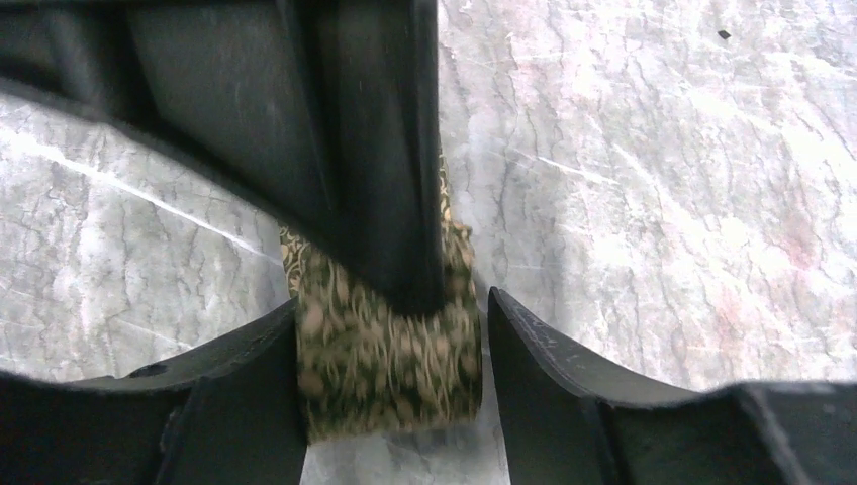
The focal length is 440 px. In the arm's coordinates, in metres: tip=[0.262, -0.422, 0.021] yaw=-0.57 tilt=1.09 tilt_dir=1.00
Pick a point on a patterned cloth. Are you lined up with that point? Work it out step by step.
Patterned cloth: pixel (388, 366)
Spot straight below the gripper: (409, 296)
Offset right in the image ≈ -0.005 m
Offset up in the image ≈ -0.021 m
Image right, in the arm's axes = (cos(yaw), sin(yaw)) = (cos(-0.57), sin(-0.57)) = (0.842, -0.540)
Image up, in the arm's axes = (-sin(yaw), cos(yaw)) = (0.540, 0.842)
Move = offset right · image right + offset up · image up = -0.005 · (0.842, -0.540) + (-0.021) · (0.540, 0.842) = (-0.016, -0.015) m
New position = tip + move = (0.262, -0.422) + (-0.016, -0.015) = (0.246, -0.437) m
Length of the move = √((-0.016)² + (-0.015)²) = 0.022 m
Lined up (within 0.02 m)? 0.022 ≥ 0.02, so no
